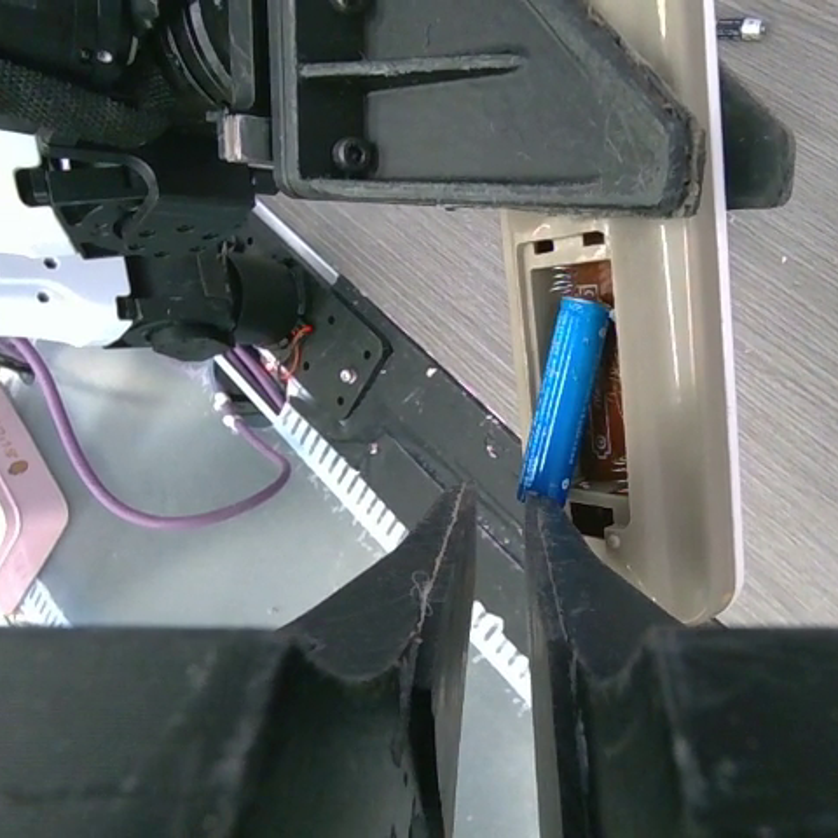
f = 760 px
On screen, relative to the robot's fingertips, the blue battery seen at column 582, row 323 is higher.
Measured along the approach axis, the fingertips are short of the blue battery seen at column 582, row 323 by 0.025 m.
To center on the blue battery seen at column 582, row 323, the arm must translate right.
